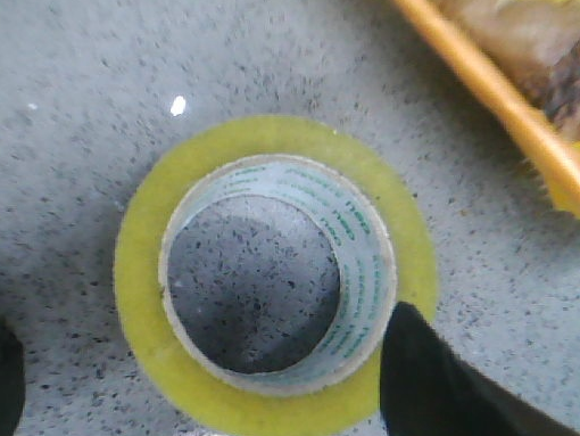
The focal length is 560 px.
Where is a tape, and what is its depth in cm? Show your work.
Pixel: (293, 161)
Edges: (189, 414), (352, 138)
Apparent span = sqrt((352 - 189)^2 + (414 - 138)^2) = 321 px
Actual span: about 10.9 cm
Distance from the camera = focal length * actual span / apparent span = 560 * 10.9 / 321 = 19.0 cm
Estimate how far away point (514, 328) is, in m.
0.246
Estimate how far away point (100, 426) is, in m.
0.217
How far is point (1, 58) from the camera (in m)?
0.238
